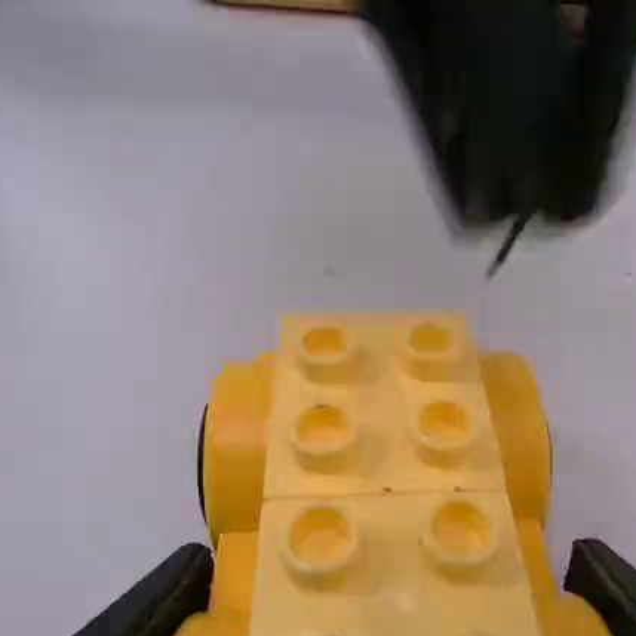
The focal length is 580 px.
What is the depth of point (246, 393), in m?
0.091
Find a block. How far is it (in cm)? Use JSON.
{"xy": [392, 599], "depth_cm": 6.3}
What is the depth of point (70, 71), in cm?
26.6
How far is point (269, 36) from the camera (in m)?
0.317
